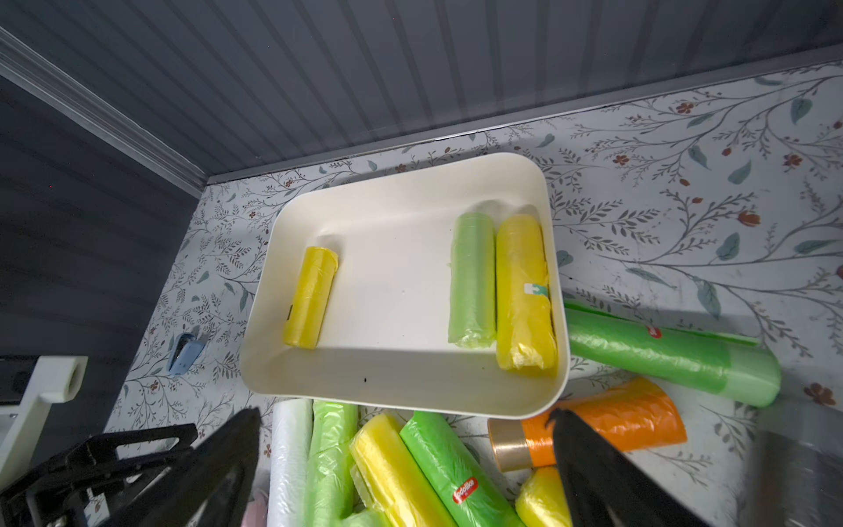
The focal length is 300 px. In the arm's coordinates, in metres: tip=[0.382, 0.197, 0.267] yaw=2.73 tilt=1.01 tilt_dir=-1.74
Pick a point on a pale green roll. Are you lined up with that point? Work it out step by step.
Pale green roll: at (472, 247)
Spot straight below the gripper: (493, 429)
Error right in the picture ~ 0.000 m
Error up in the picture ~ 0.170 m
Picture right, in the arm's axes = (cos(yaw), sin(yaw)) = (cos(2.73), sin(2.73)) = (-0.916, 0.400)
Picture up, in the arm's axes = (-sin(yaw), cos(yaw)) = (-0.400, -0.916)
Move = error right * picture right + error up * picture up = 0.000 * (-0.916, 0.400) + 0.170 * (-0.400, -0.916) = (-0.068, -0.156) m
Goal = tip + move = (0.382, 0.197) + (-0.068, -0.156) = (0.314, 0.041) m
Length of the move = sqrt((-0.068)**2 + (-0.156)**2) = 0.170 m
Lined up (within 0.02 m)? 0.170 >= 0.02, so no
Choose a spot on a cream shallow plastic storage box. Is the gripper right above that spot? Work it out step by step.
Cream shallow plastic storage box: at (384, 359)
Spot straight below the gripper: (493, 429)
Error right in the picture ~ -0.127 m
Error up in the picture ~ 0.072 m
Picture right, in the arm's axes = (cos(yaw), sin(yaw)) = (cos(2.73), sin(2.73)) = (-0.916, 0.400)
Picture up, in the arm's axes = (-sin(yaw), cos(yaw)) = (-0.400, -0.916)
Move = error right * picture right + error up * picture up = -0.127 * (-0.916, 0.400) + 0.072 * (-0.400, -0.916) = (0.088, -0.117) m
Goal = tip + move = (0.382, 0.197) + (0.088, -0.117) = (0.470, 0.080) m
Length of the move = sqrt(0.088**2 + (-0.117)**2) = 0.146 m
Lined up (within 0.02 m)? 0.146 >= 0.02, so no
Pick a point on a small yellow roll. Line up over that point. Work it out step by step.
Small yellow roll: at (525, 326)
Spot straight below the gripper: (493, 429)
Error right in the picture ~ 0.042 m
Error up in the picture ~ 0.082 m
Picture right, in the arm's axes = (cos(yaw), sin(yaw)) = (cos(2.73), sin(2.73)) = (-0.916, 0.400)
Picture up, in the arm's axes = (-sin(yaw), cos(yaw)) = (-0.400, -0.916)
Move = error right * picture right + error up * picture up = 0.042 * (-0.916, 0.400) + 0.082 * (-0.400, -0.916) = (-0.071, -0.058) m
Goal = tip + move = (0.382, 0.197) + (-0.071, -0.058) = (0.311, 0.139) m
Length of the move = sqrt((-0.071)**2 + (-0.058)**2) = 0.092 m
Lined up to begin with (within 0.02 m)? 0.092 >= 0.02, so no
